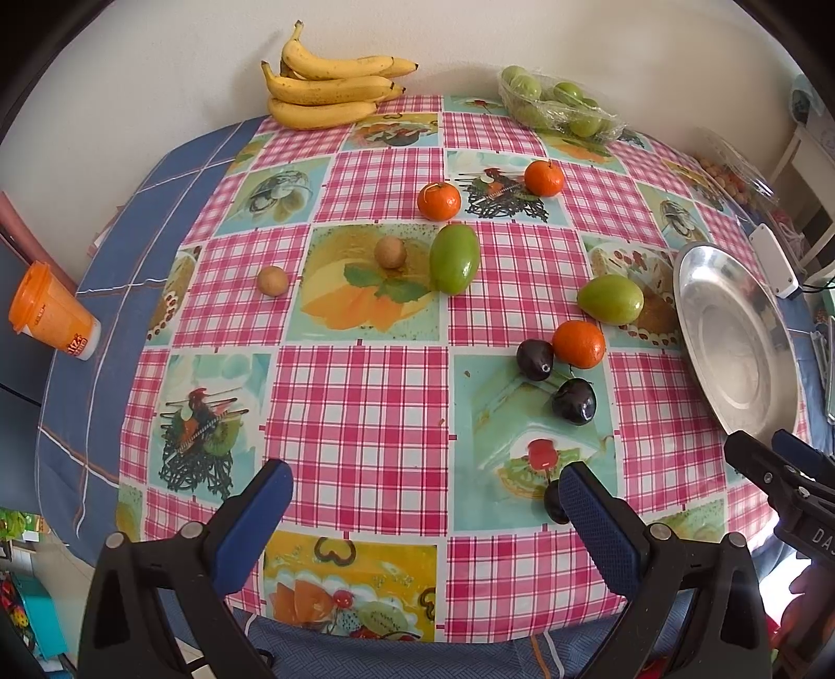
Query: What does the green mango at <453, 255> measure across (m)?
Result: Looks like 0.036 m.
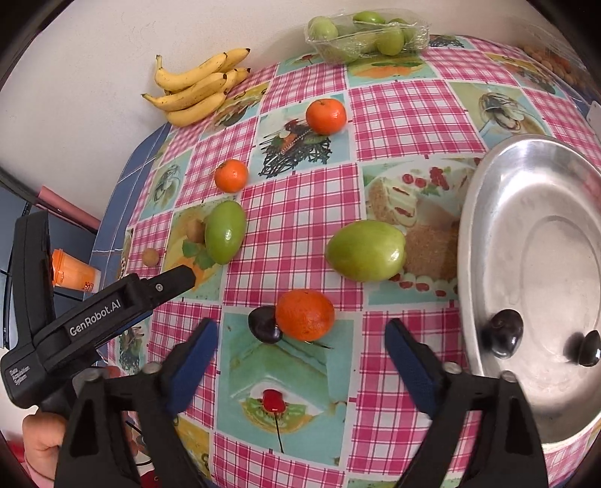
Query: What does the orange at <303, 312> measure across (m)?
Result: Looks like 0.037 m.
